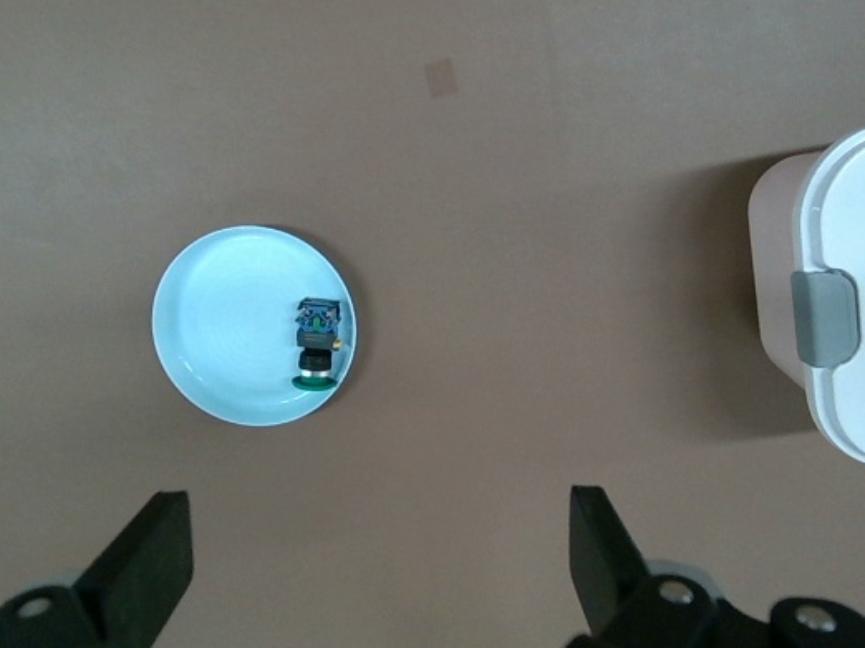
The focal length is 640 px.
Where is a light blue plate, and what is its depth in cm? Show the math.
Location: (229, 333)
Edges: (181, 253), (327, 399)
Size in the image = √((327 - 181)² + (399 - 253)²) = 206 px
Actual size ≈ 18.6 cm
Depth = focal length × actual size / size in the image = 640 × 18.6 / 206 = 57.8 cm
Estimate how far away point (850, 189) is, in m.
0.405
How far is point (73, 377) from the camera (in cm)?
60.9
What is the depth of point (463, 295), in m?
0.580
